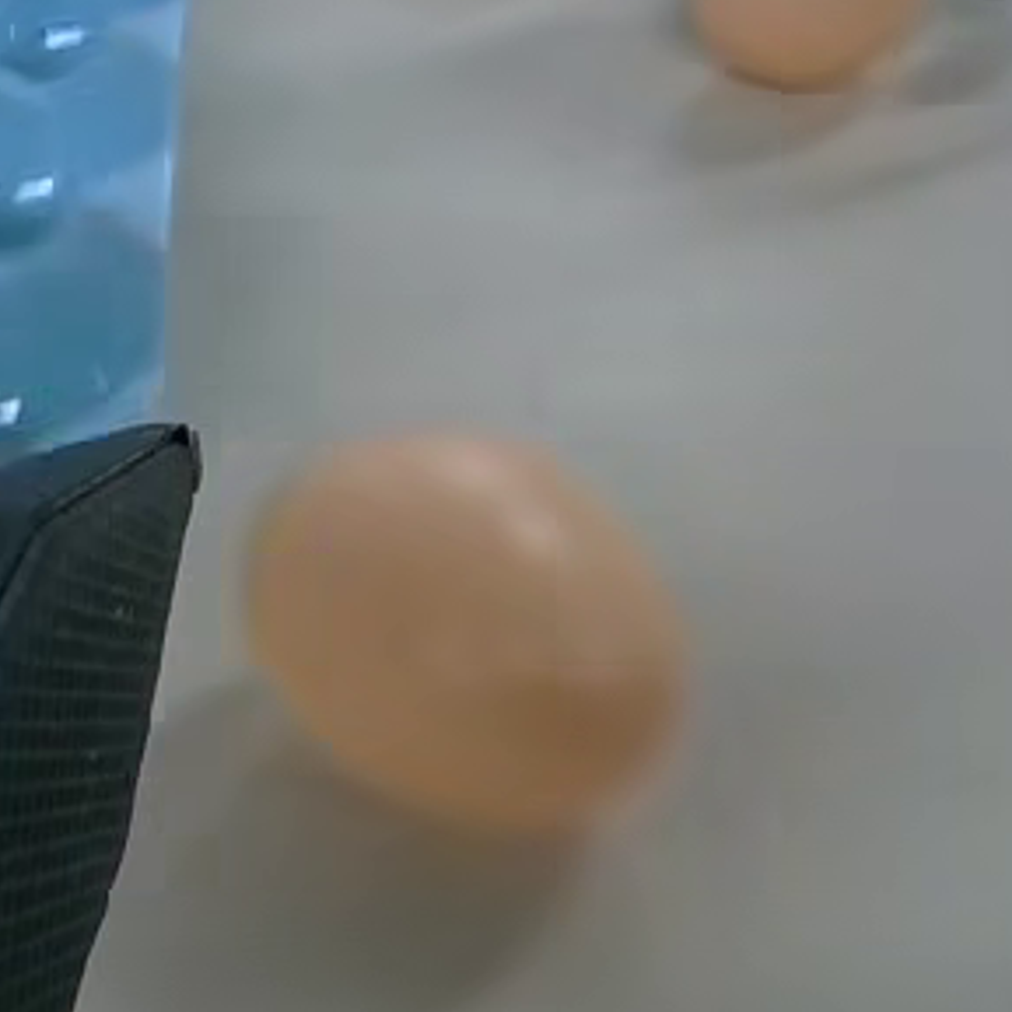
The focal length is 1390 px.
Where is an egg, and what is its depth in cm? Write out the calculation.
Location: (460, 621)
Endpoints: (326, 452), (608, 805)
Size in pixels = sqrt((608 - 326)^2 + (805 - 452)^2) = 452 px
Actual size ≈ 4.7 cm
Distance = focal length * actual size / size in pixels = 1390 * 4.7 / 452 = 14.5 cm
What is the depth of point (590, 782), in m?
0.14
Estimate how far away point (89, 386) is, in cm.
18.2
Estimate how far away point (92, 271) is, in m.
0.18
